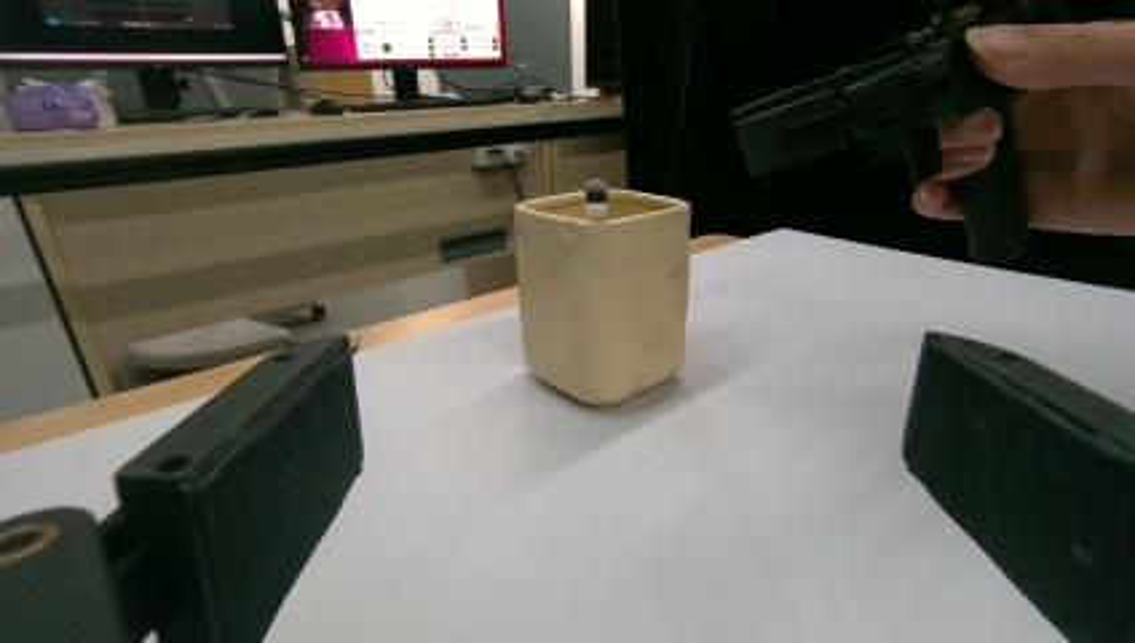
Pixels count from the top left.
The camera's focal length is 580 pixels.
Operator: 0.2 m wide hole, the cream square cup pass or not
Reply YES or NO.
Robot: YES.
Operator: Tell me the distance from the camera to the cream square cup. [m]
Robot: 0.294 m.
